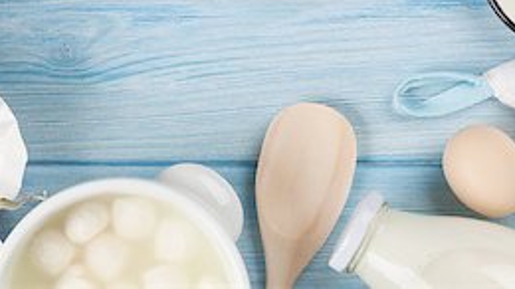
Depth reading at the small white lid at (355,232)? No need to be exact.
1080 mm
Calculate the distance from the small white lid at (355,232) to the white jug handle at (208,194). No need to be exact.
86 mm
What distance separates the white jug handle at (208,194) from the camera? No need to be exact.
1121 mm
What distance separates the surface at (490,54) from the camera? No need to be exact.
1150 mm
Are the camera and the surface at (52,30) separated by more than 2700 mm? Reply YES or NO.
NO
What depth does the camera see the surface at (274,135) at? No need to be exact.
1136 mm
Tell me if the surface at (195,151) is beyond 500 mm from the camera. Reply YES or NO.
YES
